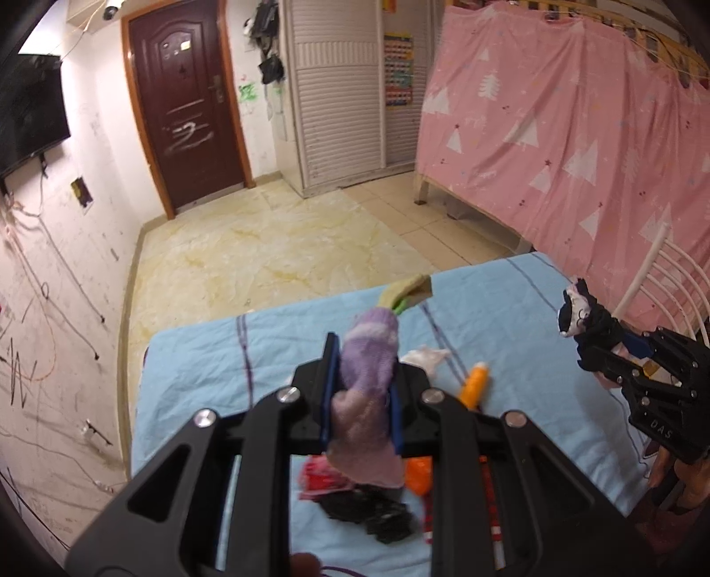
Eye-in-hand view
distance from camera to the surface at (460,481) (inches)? The depth is 1.7 in.
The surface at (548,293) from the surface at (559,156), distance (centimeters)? That's roughly 116.4 cm.
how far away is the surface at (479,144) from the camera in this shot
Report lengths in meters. It's 1.312 m away.
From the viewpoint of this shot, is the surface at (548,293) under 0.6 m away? yes
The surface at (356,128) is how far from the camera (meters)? The camera is 1.941 m from the surface at (356,128).
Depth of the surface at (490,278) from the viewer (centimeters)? It's 33.5 cm away.
